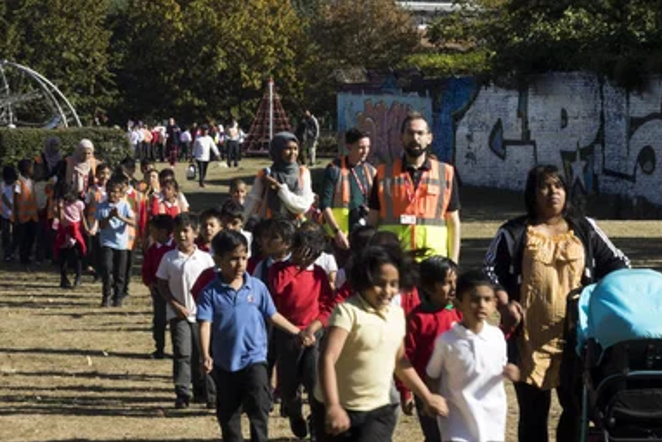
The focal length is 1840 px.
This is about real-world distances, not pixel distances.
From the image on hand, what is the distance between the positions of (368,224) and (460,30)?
60305mm

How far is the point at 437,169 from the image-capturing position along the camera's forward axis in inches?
433

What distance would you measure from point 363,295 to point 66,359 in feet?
27.4

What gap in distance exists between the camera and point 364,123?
52.3 m

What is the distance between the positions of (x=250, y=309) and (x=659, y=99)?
2846 cm

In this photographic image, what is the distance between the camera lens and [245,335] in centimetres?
1008

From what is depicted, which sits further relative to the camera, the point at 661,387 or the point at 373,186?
the point at 373,186

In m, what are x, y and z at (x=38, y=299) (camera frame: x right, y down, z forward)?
(-3.43, 0.91, 21.50)

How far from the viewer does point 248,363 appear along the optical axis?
1010 centimetres

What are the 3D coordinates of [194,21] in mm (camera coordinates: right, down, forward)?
(-5568, -8157, 75315)

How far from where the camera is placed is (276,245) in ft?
34.7

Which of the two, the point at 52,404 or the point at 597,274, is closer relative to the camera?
the point at 597,274

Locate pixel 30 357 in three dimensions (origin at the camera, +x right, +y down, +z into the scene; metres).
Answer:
(-2.62, 1.19, 15.97)

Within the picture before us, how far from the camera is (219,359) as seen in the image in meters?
10.1

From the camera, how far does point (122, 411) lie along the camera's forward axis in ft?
42.2

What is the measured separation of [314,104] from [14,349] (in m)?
61.6

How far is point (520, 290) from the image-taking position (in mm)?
9067

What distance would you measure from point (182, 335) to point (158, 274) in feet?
1.87

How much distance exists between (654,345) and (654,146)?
97.6ft

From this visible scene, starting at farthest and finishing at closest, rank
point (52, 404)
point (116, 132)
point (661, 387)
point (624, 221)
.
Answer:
point (116, 132)
point (624, 221)
point (52, 404)
point (661, 387)

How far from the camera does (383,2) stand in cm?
7769

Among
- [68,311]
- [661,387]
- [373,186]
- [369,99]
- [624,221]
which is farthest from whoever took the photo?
[369,99]

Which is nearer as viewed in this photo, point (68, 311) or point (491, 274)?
point (491, 274)
